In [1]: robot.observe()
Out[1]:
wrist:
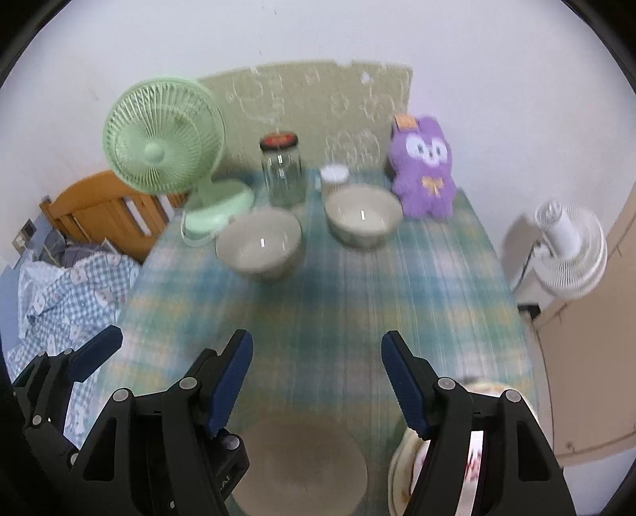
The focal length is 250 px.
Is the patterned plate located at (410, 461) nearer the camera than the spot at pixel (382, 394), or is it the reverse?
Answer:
the patterned plate located at (410, 461)
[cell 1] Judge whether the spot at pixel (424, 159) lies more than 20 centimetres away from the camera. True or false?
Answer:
true
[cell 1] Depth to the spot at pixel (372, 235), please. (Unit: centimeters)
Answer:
approximately 33.6 centimetres
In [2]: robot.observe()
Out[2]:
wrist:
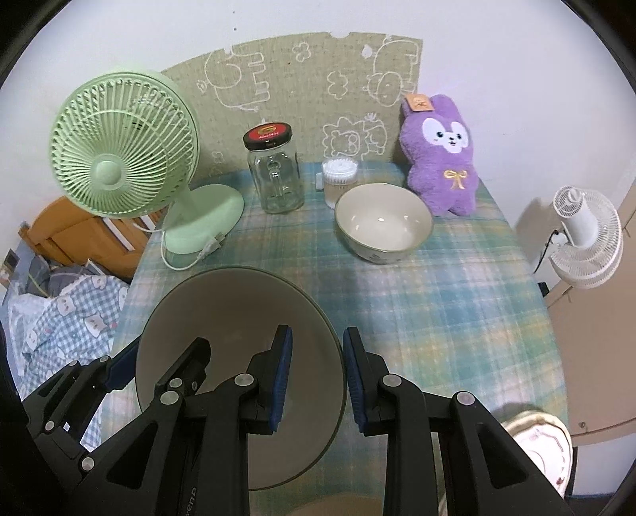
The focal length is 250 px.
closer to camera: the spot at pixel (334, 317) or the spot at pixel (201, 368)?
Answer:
the spot at pixel (201, 368)
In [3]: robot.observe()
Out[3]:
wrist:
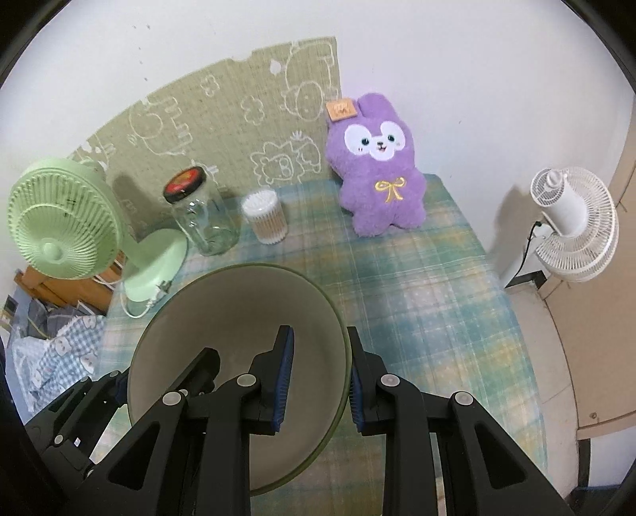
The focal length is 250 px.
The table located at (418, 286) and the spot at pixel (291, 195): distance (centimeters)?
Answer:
approximately 27.8 centimetres
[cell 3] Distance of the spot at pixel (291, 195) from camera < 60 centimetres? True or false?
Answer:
true
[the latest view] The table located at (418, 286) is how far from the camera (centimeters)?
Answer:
approximately 30.4 centimetres
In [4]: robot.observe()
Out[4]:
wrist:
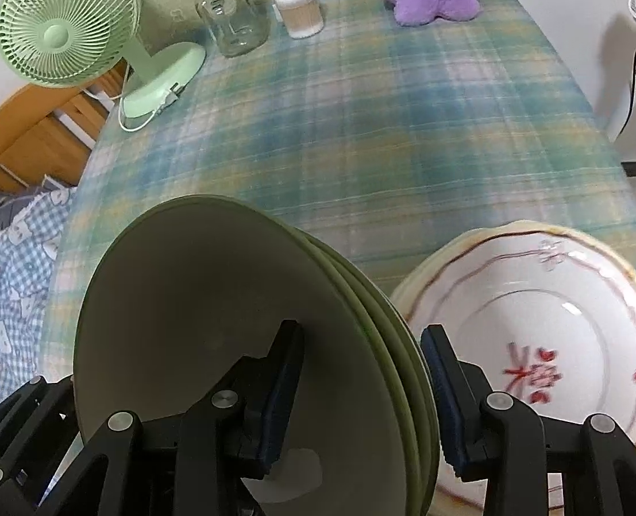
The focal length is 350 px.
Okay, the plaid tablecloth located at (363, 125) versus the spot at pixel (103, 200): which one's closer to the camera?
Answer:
the plaid tablecloth located at (363, 125)
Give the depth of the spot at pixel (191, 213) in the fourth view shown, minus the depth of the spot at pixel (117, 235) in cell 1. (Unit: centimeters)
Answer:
-62.7 centimetres
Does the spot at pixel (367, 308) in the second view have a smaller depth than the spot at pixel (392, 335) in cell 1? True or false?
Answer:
false
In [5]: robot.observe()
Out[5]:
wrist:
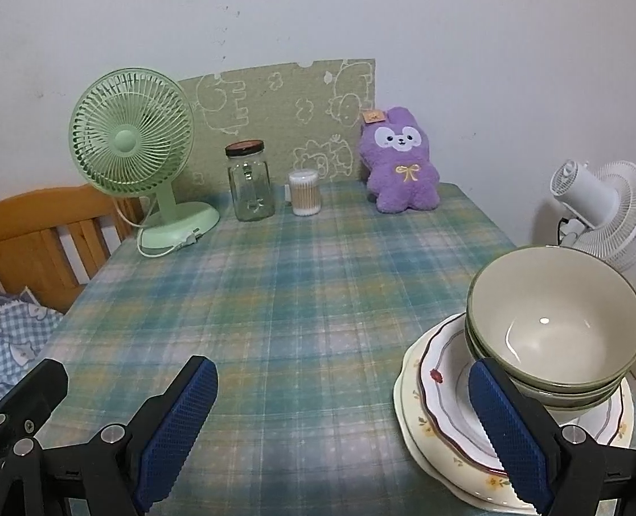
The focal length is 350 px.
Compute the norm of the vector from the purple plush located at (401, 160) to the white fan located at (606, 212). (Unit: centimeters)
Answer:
approximately 47.8 centimetres
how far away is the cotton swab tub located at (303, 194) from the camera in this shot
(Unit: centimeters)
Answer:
approximately 62.4 centimetres
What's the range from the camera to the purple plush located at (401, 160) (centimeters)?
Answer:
approximately 60.4 centimetres
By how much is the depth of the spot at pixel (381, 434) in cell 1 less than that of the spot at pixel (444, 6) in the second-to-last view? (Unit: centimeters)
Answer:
12.2 centimetres
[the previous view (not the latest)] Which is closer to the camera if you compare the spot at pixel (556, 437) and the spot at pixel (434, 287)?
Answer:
the spot at pixel (556, 437)
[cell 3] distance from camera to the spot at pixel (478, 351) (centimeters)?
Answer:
approximately 23.8 centimetres
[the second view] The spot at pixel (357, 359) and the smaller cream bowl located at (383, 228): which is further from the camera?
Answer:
the smaller cream bowl located at (383, 228)
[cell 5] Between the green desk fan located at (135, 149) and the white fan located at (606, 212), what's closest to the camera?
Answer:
the green desk fan
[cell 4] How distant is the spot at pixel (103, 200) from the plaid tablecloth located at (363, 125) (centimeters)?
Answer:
approximately 36.3 centimetres
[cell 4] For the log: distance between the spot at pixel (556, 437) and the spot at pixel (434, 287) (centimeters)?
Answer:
approximately 14.6 centimetres
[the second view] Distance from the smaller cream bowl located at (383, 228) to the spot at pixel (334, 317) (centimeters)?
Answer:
approximately 14.5 centimetres
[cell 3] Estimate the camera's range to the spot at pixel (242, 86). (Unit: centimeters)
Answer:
approximately 28.6 centimetres
